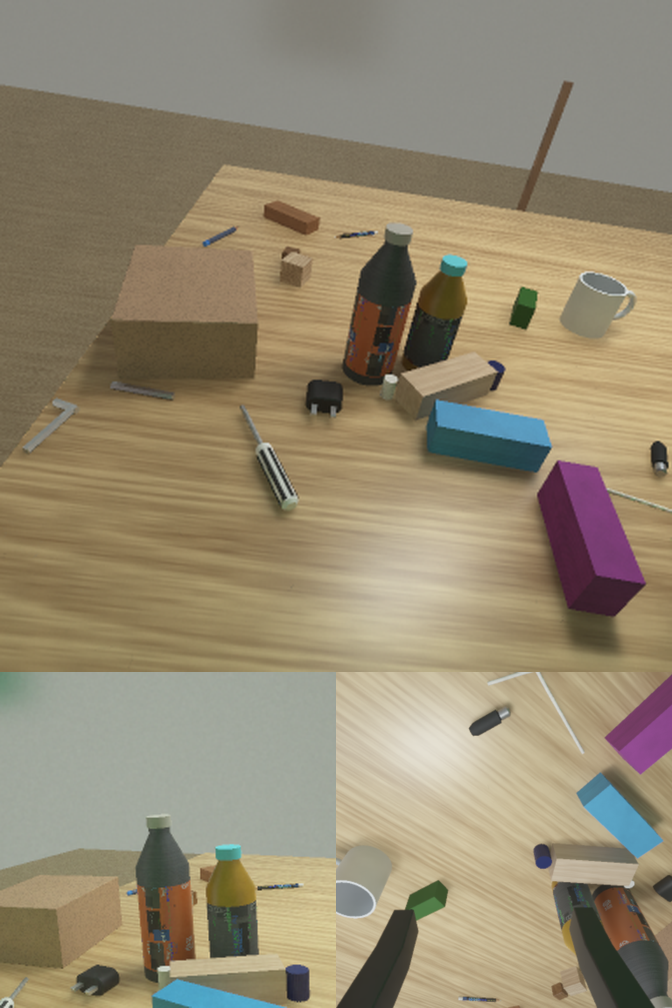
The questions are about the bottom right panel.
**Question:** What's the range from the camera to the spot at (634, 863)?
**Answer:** 438 mm.

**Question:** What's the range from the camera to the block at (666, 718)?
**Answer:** 310 mm.

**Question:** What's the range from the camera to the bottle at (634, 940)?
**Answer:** 412 mm.

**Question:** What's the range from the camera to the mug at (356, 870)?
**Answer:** 406 mm.

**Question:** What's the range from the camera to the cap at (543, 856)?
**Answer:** 435 mm.

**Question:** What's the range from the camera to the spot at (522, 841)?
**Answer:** 458 mm.

